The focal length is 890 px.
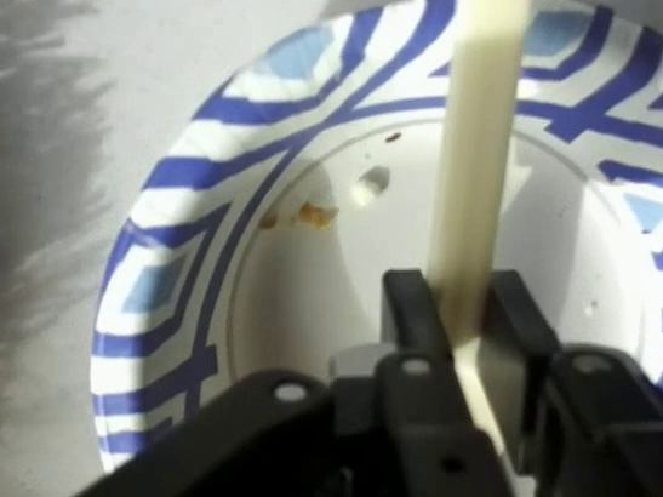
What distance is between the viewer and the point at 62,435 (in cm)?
20.5

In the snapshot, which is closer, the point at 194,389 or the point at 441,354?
the point at 441,354

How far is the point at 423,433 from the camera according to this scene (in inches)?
4.17

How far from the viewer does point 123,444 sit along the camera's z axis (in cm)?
17.1

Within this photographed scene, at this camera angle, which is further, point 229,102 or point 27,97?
point 27,97

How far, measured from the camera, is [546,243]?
0.686ft

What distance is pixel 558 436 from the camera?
129 millimetres

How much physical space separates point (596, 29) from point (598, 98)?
15 millimetres

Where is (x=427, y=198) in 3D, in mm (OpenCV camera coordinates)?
(22, -12, 208)

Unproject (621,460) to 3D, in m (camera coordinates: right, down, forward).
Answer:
(0.032, 0.024, 0.101)

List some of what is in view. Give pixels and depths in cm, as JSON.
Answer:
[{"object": "spoon", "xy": [485, 112], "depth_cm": 14.6}, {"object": "plate", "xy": [303, 304], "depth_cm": 20.7}]

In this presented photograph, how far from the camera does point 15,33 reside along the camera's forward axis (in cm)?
19.2

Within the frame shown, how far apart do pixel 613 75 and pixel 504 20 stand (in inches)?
1.84

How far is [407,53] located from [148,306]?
0.070 m

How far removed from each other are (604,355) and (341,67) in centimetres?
7.3

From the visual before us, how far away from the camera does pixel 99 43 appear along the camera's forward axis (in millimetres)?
195

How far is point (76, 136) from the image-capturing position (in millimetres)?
197

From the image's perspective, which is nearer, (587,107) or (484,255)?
(484,255)
